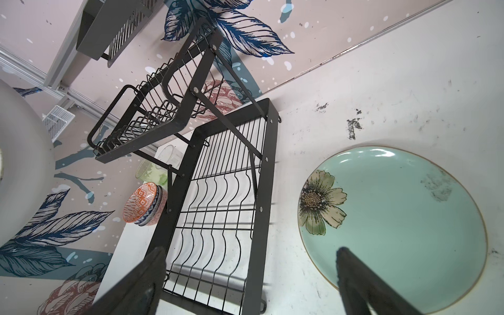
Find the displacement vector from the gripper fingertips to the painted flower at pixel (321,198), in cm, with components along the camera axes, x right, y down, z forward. (11.8, 1.8, 20.1)
